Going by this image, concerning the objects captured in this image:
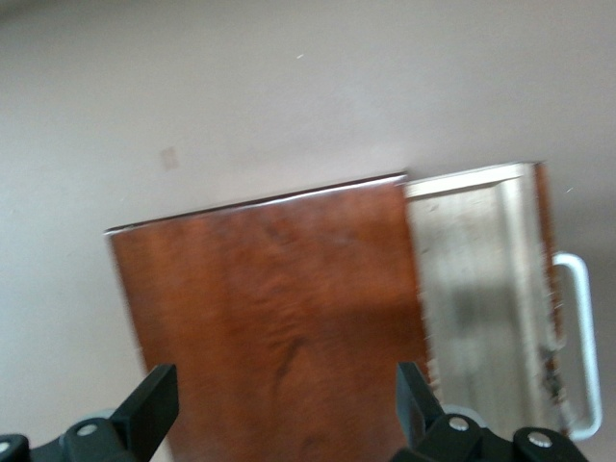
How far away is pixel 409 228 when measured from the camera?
0.264 metres

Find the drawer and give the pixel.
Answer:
(476, 290)

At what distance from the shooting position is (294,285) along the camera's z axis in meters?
0.292

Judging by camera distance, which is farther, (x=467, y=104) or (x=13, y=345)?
(x=13, y=345)

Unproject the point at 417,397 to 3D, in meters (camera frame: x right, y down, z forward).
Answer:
(0.034, 0.053, 0.120)

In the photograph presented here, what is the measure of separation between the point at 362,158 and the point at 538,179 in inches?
8.93

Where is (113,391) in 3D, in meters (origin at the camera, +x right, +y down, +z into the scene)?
(-0.339, 0.268, 0.634)

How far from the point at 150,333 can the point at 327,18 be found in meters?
0.399

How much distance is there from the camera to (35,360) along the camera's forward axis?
2.182ft

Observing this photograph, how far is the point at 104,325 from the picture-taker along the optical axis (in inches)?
24.14

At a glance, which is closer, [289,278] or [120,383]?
[289,278]

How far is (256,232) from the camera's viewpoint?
0.290 m

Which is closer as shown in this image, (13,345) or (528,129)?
(528,129)

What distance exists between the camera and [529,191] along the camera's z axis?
0.272 metres

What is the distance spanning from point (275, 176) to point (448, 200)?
0.785 feet

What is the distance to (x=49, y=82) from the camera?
0.551 metres

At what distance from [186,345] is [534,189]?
307 mm

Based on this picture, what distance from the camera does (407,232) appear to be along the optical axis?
0.264 meters
